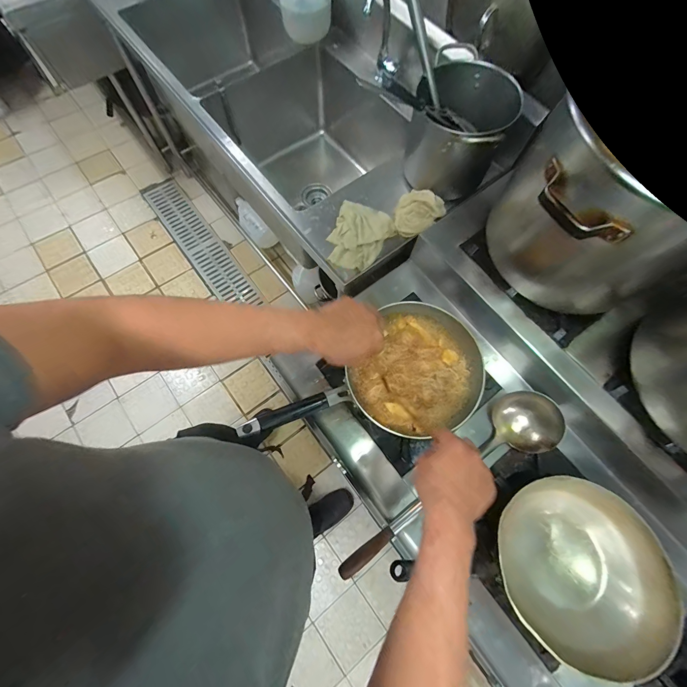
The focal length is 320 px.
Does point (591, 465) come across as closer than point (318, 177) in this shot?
Yes

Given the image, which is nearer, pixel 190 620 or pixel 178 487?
pixel 190 620

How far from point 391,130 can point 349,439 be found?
1.563 meters

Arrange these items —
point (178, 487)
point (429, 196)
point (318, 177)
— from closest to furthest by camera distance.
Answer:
point (178, 487)
point (429, 196)
point (318, 177)

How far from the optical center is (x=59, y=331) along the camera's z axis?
0.955ft

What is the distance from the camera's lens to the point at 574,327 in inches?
26.80

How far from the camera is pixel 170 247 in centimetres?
208.0

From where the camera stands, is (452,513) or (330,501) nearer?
(452,513)

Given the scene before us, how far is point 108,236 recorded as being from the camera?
2.222 m

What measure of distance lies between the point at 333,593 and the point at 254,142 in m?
1.984

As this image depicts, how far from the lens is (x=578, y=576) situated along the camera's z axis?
0.632 meters

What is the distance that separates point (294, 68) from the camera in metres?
1.216

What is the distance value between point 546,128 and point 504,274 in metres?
0.274

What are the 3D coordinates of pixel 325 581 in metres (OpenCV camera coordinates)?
(-0.082, 1.063, 1.422)

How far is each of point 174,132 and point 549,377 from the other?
2.470m

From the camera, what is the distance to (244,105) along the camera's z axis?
47.75 inches

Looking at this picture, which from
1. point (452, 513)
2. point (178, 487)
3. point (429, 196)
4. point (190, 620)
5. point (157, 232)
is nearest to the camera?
point (190, 620)

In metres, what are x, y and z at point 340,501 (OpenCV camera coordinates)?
(-0.015, 0.741, 1.494)

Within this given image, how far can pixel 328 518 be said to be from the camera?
1475 millimetres

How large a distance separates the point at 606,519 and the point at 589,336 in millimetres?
387

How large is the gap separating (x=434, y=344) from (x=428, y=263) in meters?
0.233

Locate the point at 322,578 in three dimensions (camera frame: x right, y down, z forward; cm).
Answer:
(-9.5, 104.9, 142.1)

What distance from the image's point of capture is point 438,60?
2.605ft
